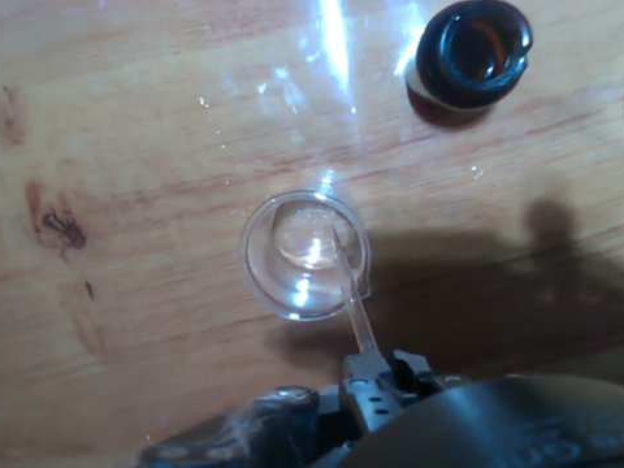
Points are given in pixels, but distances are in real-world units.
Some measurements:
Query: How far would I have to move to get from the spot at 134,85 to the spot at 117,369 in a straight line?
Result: 8.1 in
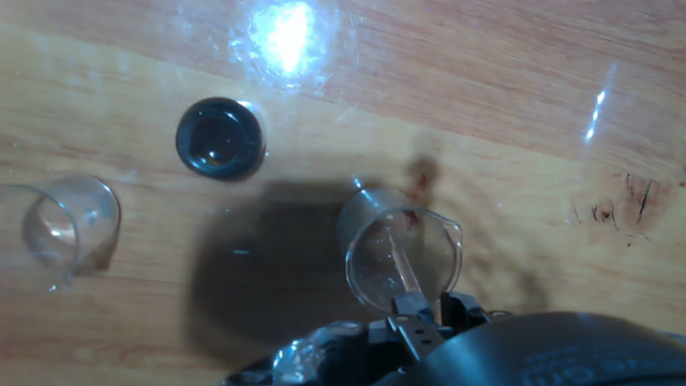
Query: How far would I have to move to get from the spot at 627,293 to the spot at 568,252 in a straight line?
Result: 3.1 in
